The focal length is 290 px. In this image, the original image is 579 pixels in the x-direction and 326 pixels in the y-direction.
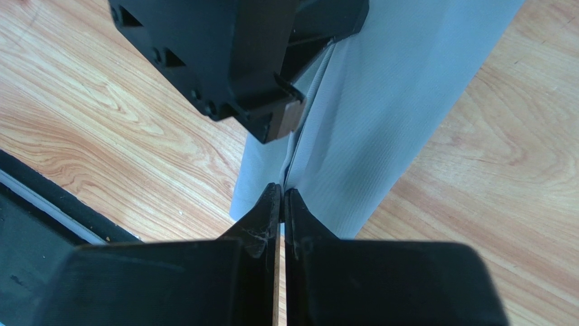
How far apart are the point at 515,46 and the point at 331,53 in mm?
82

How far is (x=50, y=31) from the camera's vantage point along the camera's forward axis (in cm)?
19.1

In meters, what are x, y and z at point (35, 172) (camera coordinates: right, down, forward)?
(-0.194, 0.008, 0.224)

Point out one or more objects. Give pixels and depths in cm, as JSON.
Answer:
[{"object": "cloth", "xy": [394, 109], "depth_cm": 14.3}]

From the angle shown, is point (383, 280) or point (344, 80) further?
point (344, 80)

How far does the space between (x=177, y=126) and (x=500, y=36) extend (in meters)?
0.175

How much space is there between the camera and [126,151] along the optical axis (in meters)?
0.195

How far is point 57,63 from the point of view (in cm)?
19.5

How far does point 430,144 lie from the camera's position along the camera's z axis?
0.147m

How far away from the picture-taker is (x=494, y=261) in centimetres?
15.0

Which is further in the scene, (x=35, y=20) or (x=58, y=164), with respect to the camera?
(x=58, y=164)

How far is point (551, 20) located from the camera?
12.4cm

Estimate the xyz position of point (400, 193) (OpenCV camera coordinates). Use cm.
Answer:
(6.1, 1.7, 15.5)

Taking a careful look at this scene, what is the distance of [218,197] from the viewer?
0.184 m

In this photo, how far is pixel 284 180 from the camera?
154 mm

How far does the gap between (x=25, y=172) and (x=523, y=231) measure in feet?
1.099

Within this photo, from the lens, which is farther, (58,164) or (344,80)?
(58,164)
